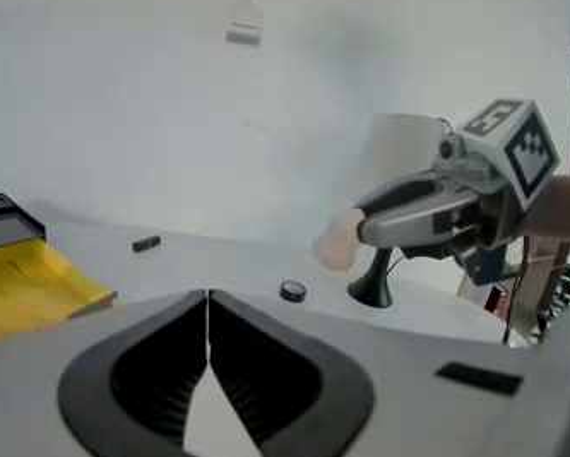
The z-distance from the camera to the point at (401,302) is 58.8 centimeters.
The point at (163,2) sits 45.0 centimeters from the camera.
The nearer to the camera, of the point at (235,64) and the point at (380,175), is the point at (380,175).
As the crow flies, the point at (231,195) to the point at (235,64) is 35.3 centimeters.
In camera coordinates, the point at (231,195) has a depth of 68.0 centimeters.
